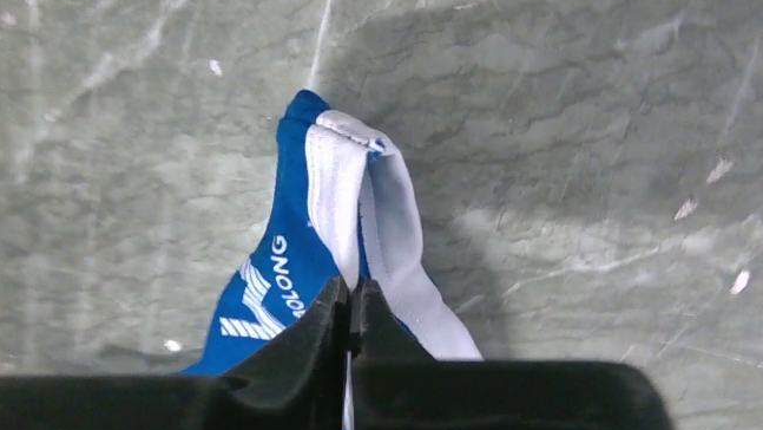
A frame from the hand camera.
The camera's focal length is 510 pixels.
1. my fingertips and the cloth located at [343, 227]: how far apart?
1.8 centimeters
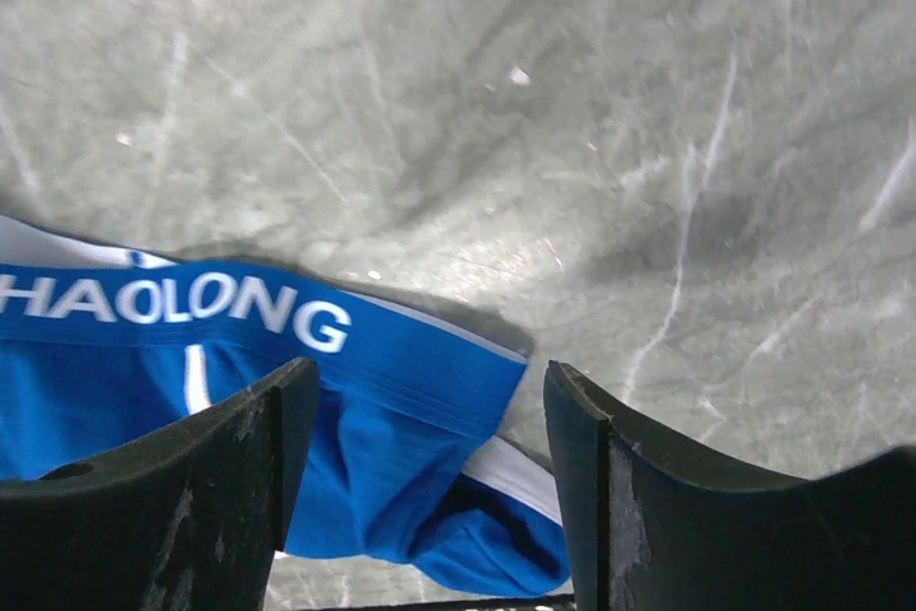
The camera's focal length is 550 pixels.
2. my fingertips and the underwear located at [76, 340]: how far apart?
13.8 centimeters
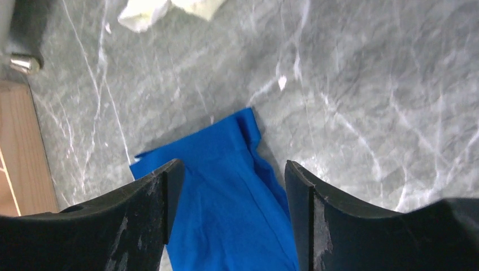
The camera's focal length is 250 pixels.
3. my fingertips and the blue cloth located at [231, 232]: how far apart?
14.1 centimeters
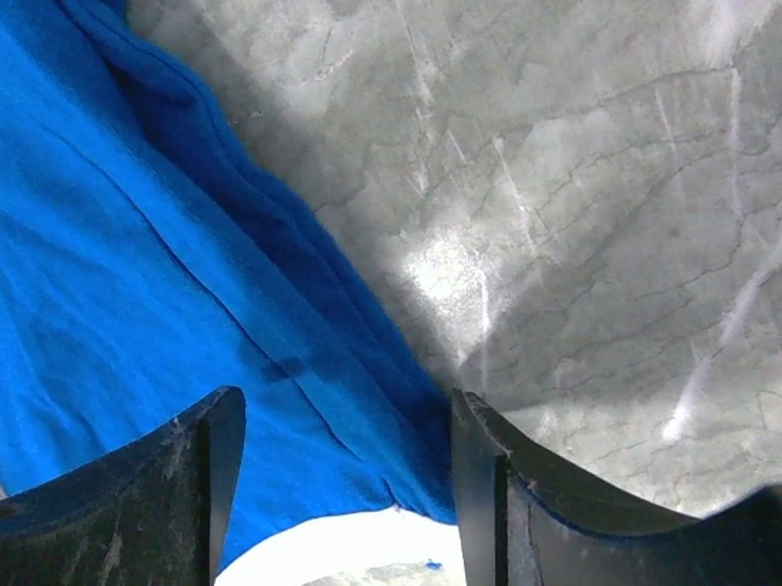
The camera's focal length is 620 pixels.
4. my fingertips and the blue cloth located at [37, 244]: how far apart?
8.4 centimeters
